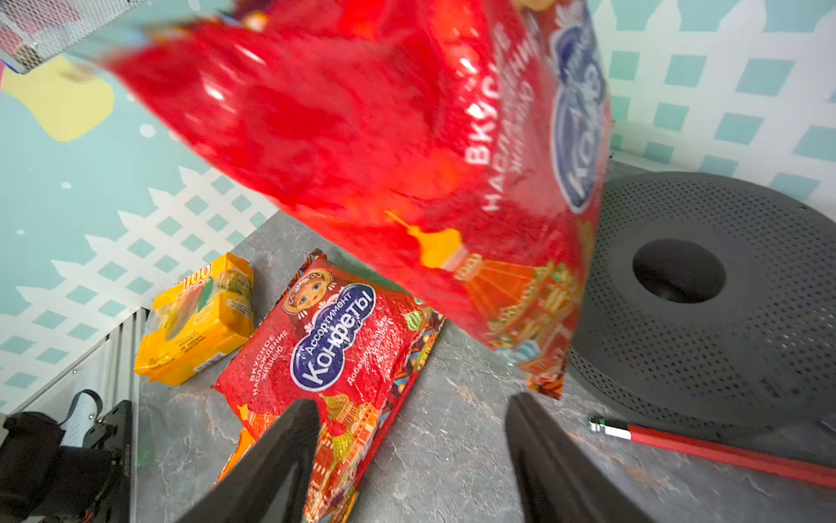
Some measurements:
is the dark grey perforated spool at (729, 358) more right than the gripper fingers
yes

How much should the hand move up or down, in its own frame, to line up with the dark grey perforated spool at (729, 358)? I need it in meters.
0.051 m down

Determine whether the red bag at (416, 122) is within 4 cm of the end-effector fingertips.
no

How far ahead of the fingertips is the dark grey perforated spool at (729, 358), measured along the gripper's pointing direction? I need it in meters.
0.078 m

